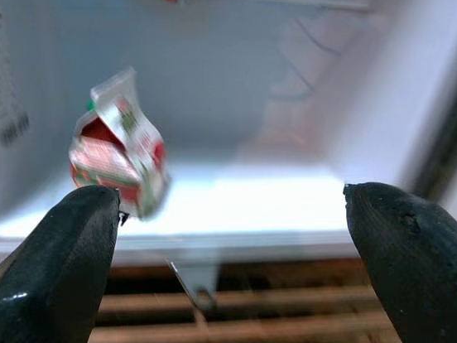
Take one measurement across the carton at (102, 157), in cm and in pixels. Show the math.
Real span ≈ 8.6 cm
Opposite edges: (70, 172), (160, 133)
Span in the image = √((160 - 70)² + (172 - 133)²) = 98 px
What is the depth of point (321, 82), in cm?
42.0
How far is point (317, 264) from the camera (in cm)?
29.1
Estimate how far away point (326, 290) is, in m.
0.29
